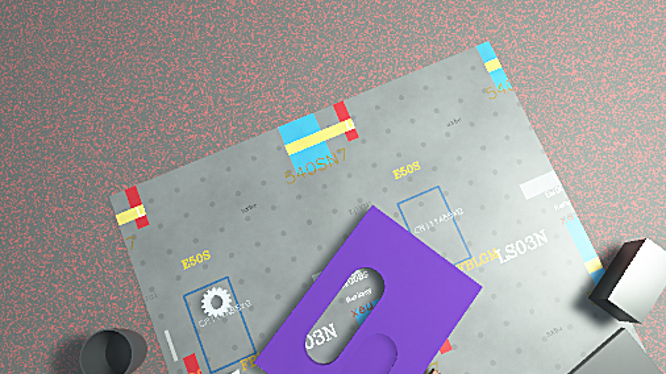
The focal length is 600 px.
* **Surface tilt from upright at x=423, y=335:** 90°
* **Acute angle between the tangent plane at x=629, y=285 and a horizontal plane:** 0°
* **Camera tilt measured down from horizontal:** 80°
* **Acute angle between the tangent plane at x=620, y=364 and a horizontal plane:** 0°
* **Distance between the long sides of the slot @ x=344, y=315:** 0.04 metres
